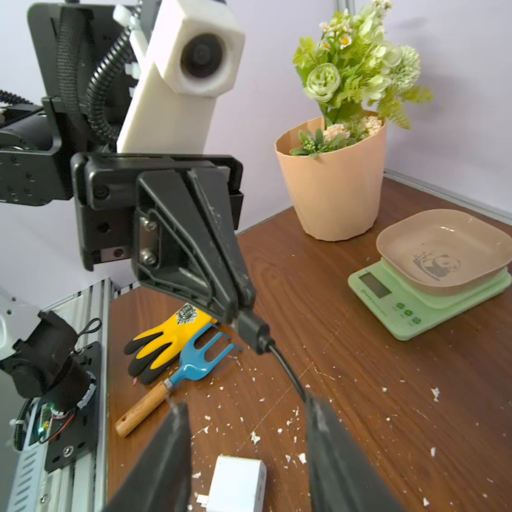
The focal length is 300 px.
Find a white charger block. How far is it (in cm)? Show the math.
Location: (238, 484)
Edge pixels: (211, 485), (264, 492)
Apparent span = sqrt((264 - 211)**2 + (492 - 485)**2) = 53 px
Physical span ~ 5.7 cm
Depth = focal length * physical span / apparent span = 300 * 5.7 / 53 = 32.3 cm
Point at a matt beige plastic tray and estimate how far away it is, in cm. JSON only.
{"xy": [446, 250], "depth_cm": 45.5}
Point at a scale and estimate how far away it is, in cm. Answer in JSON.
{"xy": [410, 310], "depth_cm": 41.7}
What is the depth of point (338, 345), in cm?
43.4
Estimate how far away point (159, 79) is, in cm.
15.3
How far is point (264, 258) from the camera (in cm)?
64.2
